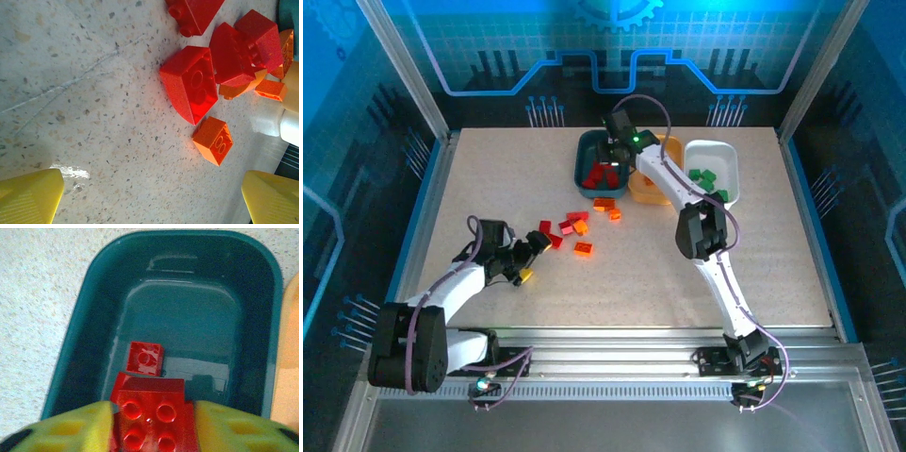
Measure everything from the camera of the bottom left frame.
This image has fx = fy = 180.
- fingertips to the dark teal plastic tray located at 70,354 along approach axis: 7 cm
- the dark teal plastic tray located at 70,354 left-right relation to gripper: left
